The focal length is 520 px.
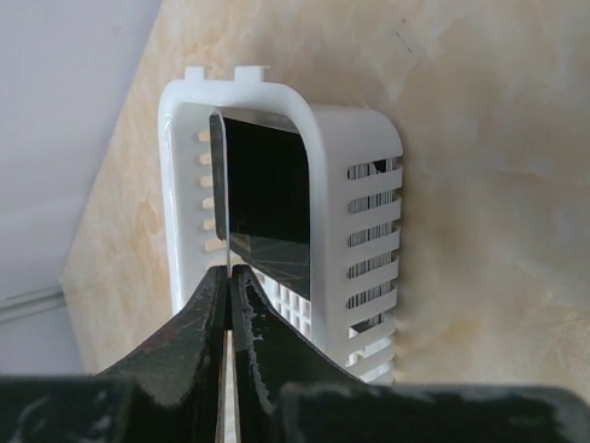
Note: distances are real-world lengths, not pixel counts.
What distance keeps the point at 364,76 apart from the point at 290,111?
4.3 centimetres

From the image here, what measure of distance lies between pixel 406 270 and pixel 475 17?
0.077 metres

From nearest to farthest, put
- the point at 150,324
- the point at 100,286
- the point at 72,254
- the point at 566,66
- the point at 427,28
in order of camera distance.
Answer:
the point at 566,66 < the point at 427,28 < the point at 150,324 < the point at 100,286 < the point at 72,254

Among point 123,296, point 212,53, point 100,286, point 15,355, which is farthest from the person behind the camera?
point 15,355

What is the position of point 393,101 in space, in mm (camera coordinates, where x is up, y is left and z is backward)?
(36, -29, -160)

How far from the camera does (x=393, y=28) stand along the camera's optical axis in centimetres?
15.4

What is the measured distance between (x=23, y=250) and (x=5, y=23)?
0.398 m

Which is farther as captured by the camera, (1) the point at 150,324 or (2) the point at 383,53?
(1) the point at 150,324

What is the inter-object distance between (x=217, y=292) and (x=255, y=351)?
33 mm

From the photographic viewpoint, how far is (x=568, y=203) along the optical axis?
124 mm

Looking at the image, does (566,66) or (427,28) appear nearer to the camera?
(566,66)

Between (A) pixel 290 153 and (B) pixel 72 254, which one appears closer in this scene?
(A) pixel 290 153

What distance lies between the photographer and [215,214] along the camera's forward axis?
214 mm

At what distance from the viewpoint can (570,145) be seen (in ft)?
0.397

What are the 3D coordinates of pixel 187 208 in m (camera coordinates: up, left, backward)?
(0.006, 0.045, -0.215)

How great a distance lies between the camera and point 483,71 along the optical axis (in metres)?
0.134

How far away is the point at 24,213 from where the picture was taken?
1.618 ft

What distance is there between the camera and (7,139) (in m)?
0.360

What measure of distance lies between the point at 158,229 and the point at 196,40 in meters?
0.145

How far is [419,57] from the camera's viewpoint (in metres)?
0.149

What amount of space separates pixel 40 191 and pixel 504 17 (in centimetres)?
44.0

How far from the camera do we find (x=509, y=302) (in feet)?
0.467

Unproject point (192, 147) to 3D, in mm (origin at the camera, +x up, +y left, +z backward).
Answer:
(30, 42, -208)
